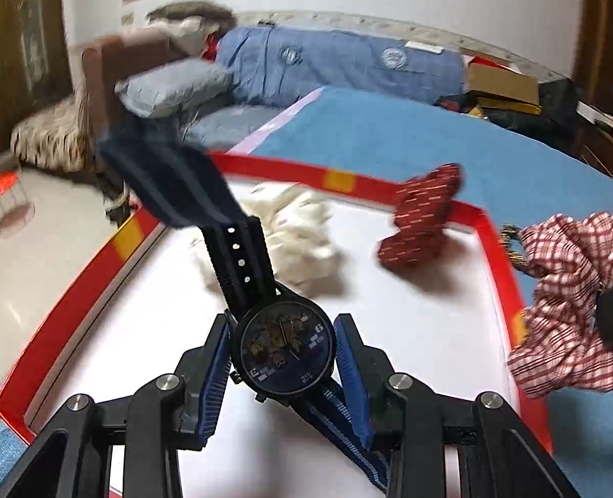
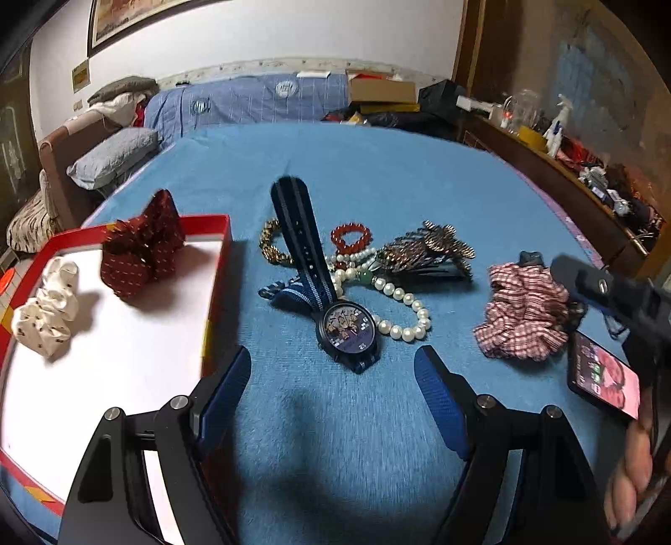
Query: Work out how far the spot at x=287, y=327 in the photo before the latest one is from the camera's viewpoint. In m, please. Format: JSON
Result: {"estimate_m": 0.112}
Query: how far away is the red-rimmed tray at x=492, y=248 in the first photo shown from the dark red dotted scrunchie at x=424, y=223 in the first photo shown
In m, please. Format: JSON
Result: {"estimate_m": 0.094}
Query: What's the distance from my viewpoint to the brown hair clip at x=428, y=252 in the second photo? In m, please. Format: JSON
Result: {"estimate_m": 0.192}
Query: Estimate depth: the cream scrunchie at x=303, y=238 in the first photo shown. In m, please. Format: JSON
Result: {"estimate_m": 0.177}
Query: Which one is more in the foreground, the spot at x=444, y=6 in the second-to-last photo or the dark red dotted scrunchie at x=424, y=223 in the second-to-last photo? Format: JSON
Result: {"estimate": "dark red dotted scrunchie at x=424, y=223 in the second-to-last photo"}
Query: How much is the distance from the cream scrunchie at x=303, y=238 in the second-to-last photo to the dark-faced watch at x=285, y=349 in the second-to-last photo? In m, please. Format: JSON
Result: {"estimate_m": 0.081}
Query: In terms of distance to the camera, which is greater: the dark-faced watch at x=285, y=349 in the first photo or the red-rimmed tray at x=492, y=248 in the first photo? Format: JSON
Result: {"estimate": "red-rimmed tray"}
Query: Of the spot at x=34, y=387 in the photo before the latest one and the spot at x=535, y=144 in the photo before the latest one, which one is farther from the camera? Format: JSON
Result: {"estimate": "spot at x=535, y=144 in the photo before the latest one"}
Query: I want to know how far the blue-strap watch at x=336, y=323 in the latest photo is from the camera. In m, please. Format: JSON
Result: {"estimate_m": 0.163}
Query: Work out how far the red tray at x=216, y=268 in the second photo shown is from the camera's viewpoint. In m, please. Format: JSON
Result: {"estimate_m": 0.177}
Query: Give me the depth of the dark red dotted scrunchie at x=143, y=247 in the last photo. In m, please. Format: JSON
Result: {"estimate_m": 0.158}
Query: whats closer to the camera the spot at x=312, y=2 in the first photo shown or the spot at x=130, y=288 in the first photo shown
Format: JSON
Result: {"estimate": "spot at x=130, y=288 in the first photo shown"}
